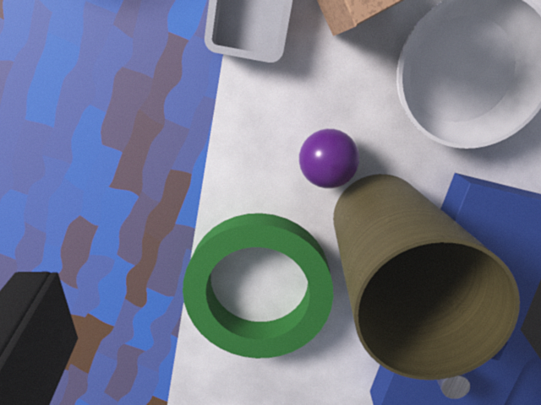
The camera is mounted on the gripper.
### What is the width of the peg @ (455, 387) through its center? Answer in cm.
2 cm

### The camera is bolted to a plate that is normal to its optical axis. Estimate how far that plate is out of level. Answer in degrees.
18°

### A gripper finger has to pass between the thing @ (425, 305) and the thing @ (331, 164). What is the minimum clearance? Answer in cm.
1 cm

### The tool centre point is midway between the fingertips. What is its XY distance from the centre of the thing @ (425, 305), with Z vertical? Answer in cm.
9 cm

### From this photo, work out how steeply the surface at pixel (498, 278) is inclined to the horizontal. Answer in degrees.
88°

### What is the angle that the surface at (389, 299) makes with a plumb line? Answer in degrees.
2°

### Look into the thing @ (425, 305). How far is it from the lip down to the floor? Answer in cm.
13 cm

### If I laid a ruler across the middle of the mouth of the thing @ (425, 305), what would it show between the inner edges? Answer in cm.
7 cm

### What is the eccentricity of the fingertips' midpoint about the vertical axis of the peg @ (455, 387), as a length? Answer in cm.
20 cm

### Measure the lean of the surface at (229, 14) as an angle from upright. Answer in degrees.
90°

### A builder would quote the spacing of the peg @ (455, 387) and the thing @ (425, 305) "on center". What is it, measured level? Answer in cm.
12 cm

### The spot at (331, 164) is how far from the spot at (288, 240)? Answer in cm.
7 cm

